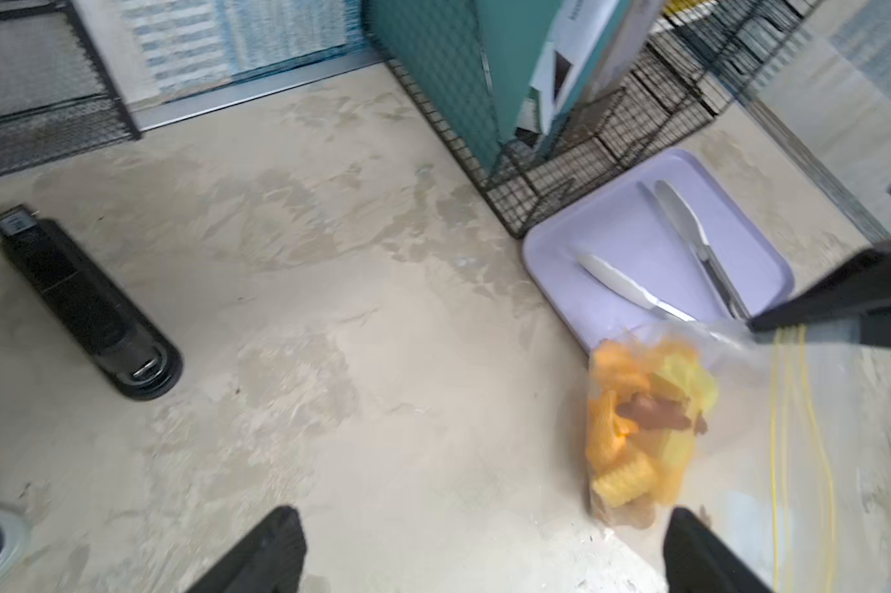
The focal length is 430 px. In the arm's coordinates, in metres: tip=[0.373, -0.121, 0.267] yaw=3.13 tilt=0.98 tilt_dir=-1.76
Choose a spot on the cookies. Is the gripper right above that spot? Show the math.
Cookies: pixel (640, 426)
Spot straight below the gripper: (401, 535)
Gap right in the image ≈ 0.161 m
Gap up in the image ≈ 0.065 m
Image right, in the arm's axes = (cos(yaw), sin(yaw)) = (cos(3.13), sin(3.13)) = (-1.000, 0.012)
Image up, in the arm's axes = (-sin(yaw), cos(yaw)) = (-0.012, -1.000)
Move = gap right × image right + gap up × image up = 0.161 × (-1.000, 0.012) + 0.065 × (-0.012, -1.000) = (-0.162, -0.063) m
Target = tip + move = (0.373, -0.121) + (-0.162, -0.063) = (0.211, -0.184) m
Length of the move = √((-0.162)² + (-0.063)²) = 0.174 m
Lined up (within 0.02 m)? 0.174 ≥ 0.02, so no
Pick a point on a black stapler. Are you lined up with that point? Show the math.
Black stapler: pixel (86, 305)
Spot straight below the gripper: (401, 535)
Gap right in the image ≈ -0.215 m
Gap up in the image ≈ 0.123 m
Image right, in the arm's axes = (cos(yaw), sin(yaw)) = (cos(3.13), sin(3.13)) = (-1.000, 0.012)
Image up, in the arm's axes = (-sin(yaw), cos(yaw)) = (-0.012, -1.000)
Move = gap right × image right + gap up × image up = -0.215 × (-1.000, 0.012) + 0.123 × (-0.012, -1.000) = (0.214, -0.126) m
Target = tip + move = (0.373, -0.121) + (0.214, -0.126) = (0.587, -0.247) m
Length of the move = √(0.214² + (-0.126)²) = 0.248 m
Lined up (within 0.02 m)? 0.248 ≥ 0.02, so no
